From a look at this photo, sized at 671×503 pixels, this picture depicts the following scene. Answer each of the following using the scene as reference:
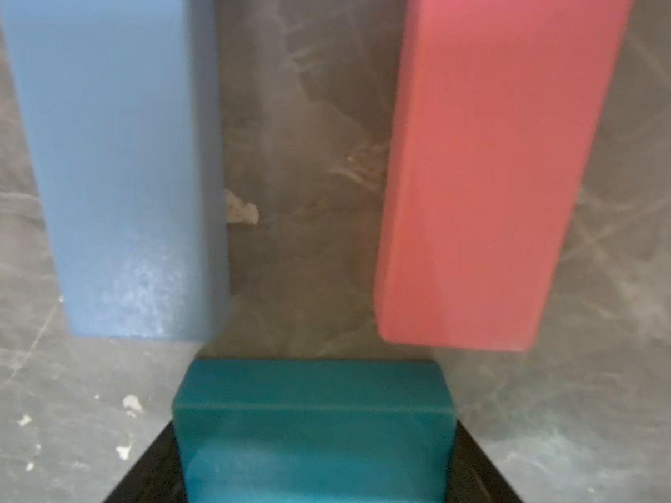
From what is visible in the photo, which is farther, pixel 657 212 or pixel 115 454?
pixel 115 454

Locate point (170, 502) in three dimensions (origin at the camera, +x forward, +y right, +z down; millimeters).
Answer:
(82, -36, 50)

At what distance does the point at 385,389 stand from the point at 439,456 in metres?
0.02

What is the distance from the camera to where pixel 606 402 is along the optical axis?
99 mm

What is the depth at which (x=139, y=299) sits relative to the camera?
0.07 metres

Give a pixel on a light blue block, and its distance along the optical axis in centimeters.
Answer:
[114, 146], 5.7 centimeters

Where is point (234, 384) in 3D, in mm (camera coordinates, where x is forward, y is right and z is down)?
(83, -22, 27)

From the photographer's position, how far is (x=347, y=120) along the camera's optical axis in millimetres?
70

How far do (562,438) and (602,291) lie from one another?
3.9cm

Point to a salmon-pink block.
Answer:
(496, 152)

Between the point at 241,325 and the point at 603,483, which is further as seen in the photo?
the point at 603,483

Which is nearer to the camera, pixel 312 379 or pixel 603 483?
pixel 312 379

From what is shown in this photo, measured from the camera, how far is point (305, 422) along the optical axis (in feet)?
0.26

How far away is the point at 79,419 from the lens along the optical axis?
96 millimetres

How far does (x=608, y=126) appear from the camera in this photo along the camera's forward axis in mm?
73

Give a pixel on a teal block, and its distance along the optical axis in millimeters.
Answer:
[314, 406], 80 millimeters

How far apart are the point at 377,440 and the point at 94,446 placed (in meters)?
0.08

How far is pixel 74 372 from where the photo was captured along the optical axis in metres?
0.09

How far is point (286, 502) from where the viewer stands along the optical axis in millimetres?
86

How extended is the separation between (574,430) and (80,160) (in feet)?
0.40
